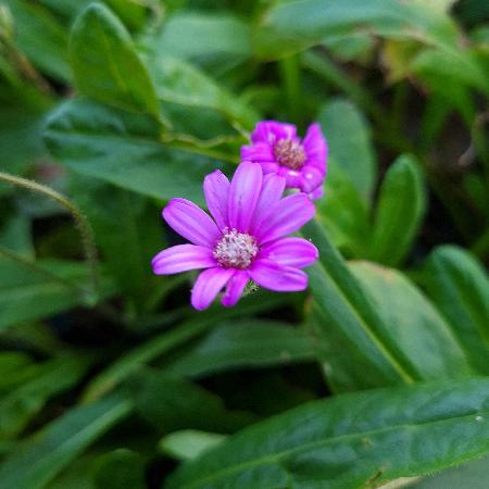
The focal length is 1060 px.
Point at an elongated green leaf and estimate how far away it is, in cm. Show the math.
Pixel: (173, 341)
Edge pixels: (84, 396), (279, 296)
Size in the image = sqrt((279 - 84)^2 + (396 - 296)^2) = 219 px
True size ≈ 4.3 cm
Distance from the camera = focal length * true size / size in the image = 1060 * 4.3 / 219 = 20.8 cm
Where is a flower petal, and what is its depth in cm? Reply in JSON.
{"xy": [243, 195], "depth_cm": 14.9}
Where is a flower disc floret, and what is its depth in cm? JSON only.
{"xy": [236, 250], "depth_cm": 15.0}
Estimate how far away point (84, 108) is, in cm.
18.4
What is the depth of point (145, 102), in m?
0.18
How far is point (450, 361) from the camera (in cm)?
17.6
